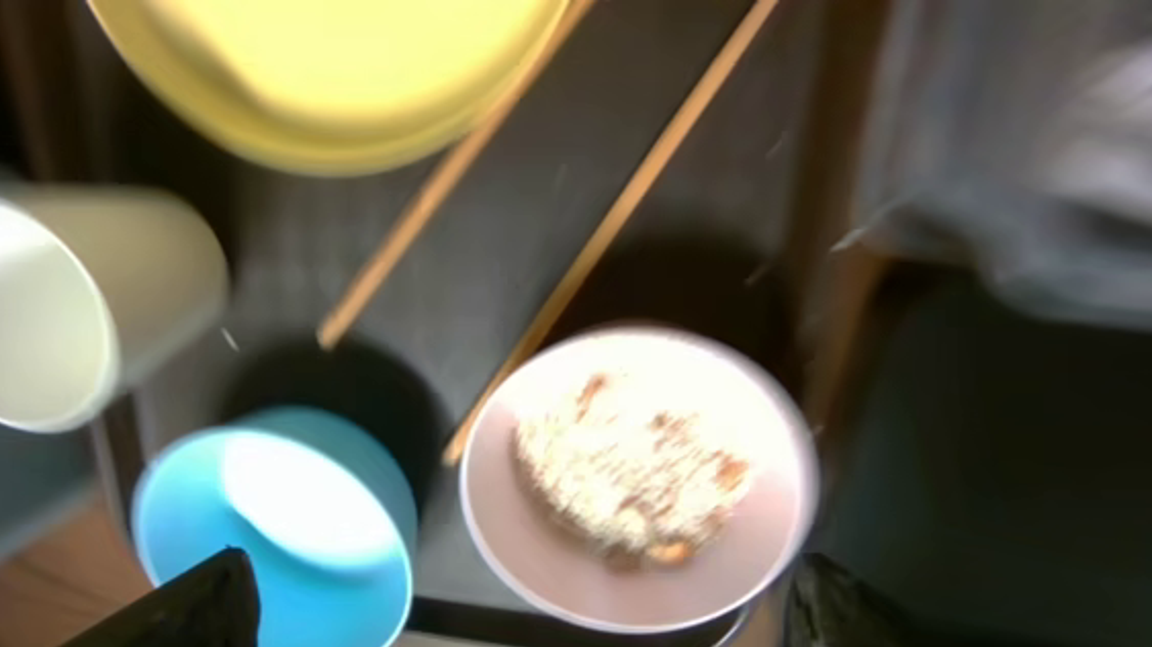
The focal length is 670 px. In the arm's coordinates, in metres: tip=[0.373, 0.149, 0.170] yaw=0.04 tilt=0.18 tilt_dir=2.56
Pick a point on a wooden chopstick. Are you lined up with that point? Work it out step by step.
Wooden chopstick: pixel (735, 48)
Spot straight below the gripper: (581, 313)
Gap right in the image: about 0.048 m
Gap up in the image: about 0.093 m
Image right, in the arm's axes = (cos(yaw), sin(yaw)) = (cos(0.04), sin(0.04)) = (0.999, 0.040)
Image up, in the arm's axes = (-sin(yaw), cos(yaw)) = (-0.040, 0.999)
Move = gap right * image right + gap up * image up = 0.048 * (0.999, 0.040) + 0.093 * (-0.040, 0.999) = (0.044, 0.095) m
Target = tip + move = (0.373, 0.149) + (0.044, 0.095) = (0.417, 0.244) m
Length of the move = sqrt(0.044^2 + 0.095^2) = 0.105 m
Lined up (within 0.02 m)? 0.105 >= 0.02, so no
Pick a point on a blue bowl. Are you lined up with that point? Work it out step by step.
Blue bowl: pixel (336, 611)
Spot straight below the gripper: (581, 313)
Gap right in the image: about -0.108 m
Gap up in the image: about -0.146 m
Image right, in the arm's axes = (cos(yaw), sin(yaw)) = (cos(0.04), sin(0.04)) = (0.999, 0.040)
Image up, in the arm's axes = (-sin(yaw), cos(yaw)) = (-0.040, 0.999)
Move = gap right * image right + gap up * image up = -0.108 * (0.999, 0.040) + (-0.146) * (-0.040, 0.999) = (-0.102, -0.150) m
Target = tip + move = (0.373, 0.149) + (-0.102, -0.150) = (0.271, -0.001) m
Length of the move = sqrt((-0.102)^2 + (-0.150)^2) = 0.181 m
Lined up (within 0.02 m)? 0.181 >= 0.02, so no
